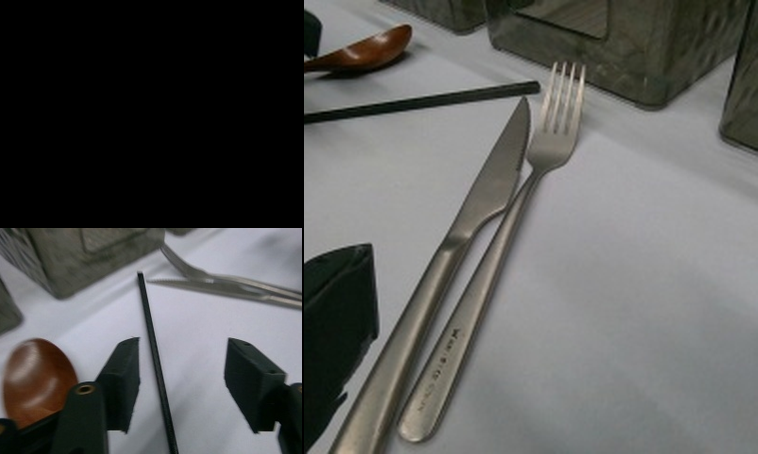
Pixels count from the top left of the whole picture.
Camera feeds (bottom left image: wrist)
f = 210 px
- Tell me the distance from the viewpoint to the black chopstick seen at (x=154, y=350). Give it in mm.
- The camera is 162 mm from the black chopstick seen at (x=154, y=350).
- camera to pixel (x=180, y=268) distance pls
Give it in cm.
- Approximately 22.6 cm.
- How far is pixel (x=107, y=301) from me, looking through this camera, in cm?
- 19.6 cm from the camera.
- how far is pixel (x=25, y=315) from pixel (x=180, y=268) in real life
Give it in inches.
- approx 6.2 in
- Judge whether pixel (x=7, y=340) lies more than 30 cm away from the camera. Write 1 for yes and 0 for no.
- 0
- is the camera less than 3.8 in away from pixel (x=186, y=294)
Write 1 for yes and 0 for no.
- 0
